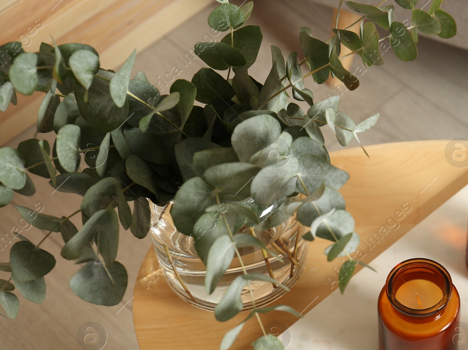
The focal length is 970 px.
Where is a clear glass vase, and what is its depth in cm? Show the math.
Location: (253, 261)
Edges: (158, 258), (303, 265)
Apparent span = √((303 - 158)² + (265 - 258)²) = 145 px
Real span ≈ 14.8 cm
Depth = focal length × real span / apparent span = 970 × 14.8 / 145 = 99.0 cm
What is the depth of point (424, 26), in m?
0.85
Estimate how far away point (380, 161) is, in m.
1.15
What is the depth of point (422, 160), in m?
1.14
